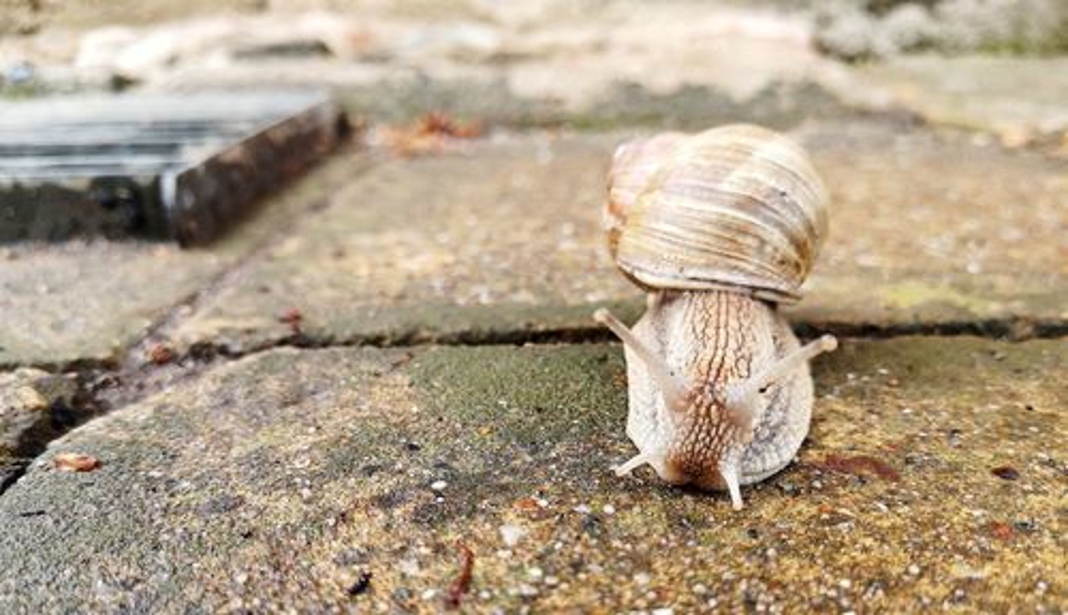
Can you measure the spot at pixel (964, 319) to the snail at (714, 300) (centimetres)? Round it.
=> 5 cm
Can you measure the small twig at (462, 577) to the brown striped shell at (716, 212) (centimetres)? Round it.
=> 8 cm
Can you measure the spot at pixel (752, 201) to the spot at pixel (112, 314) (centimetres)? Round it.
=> 12 cm
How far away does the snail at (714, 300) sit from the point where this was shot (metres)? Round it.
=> 0.27 m
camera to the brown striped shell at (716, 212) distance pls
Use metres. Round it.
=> 0.27 m
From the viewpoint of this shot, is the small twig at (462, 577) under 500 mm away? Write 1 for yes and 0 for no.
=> 1
